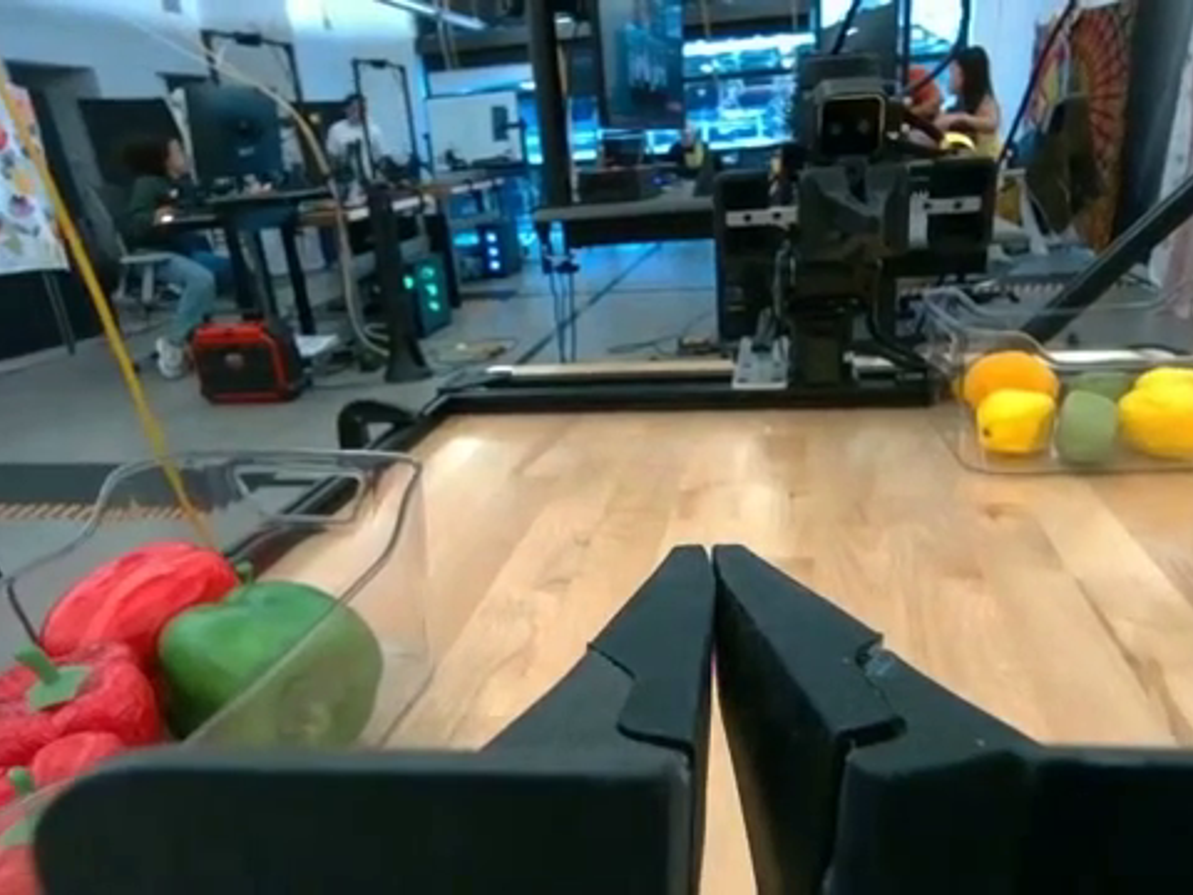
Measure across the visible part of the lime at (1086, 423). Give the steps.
Physical size ≈ 5.2 cm
Opposite edges: (1086, 391), (1086, 463)
Size in the image = 463 − 391 = 72 px
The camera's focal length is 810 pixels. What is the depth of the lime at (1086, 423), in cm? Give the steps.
Depth = focal length × physical size ÷ size in the image = 810 × 5.2 ÷ 72 = 58.5 cm
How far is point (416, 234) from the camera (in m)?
4.632
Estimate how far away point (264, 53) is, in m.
4.635
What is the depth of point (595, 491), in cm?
60.9
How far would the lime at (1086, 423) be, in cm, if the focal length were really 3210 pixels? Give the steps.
Depth = focal length × physical size ÷ size in the image = 3210 × 5.2 ÷ 72 = 231.8 cm
